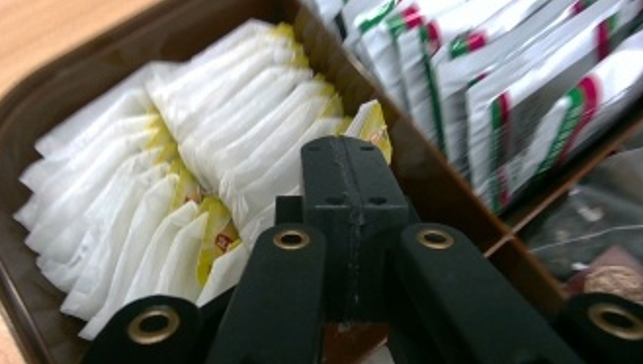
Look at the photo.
Q: How far into the scene is the white-and-yellow sachet at 368,126, counting from the camera? Give it in inches. Answer in a sentence.
A: It's about 6.0 in away.
Q: Is point 245,314 in front of point 557,126, as seen from the camera? (Y/N)
A: Y.
Q: Along the viewing direction, how far away is point 133,2? Give it in inches. Tell me briefly.
A: Roughly 8.5 in from the viewpoint.
Q: distance from the white-and-yellow sachet at 368,126 to point 397,49? Give it in inches. Tell me briefly.
A: 1.1 in
Q: Camera-to-point 335,81 range? Give it in inches. Tell me briefly.
A: Around 6.5 in.
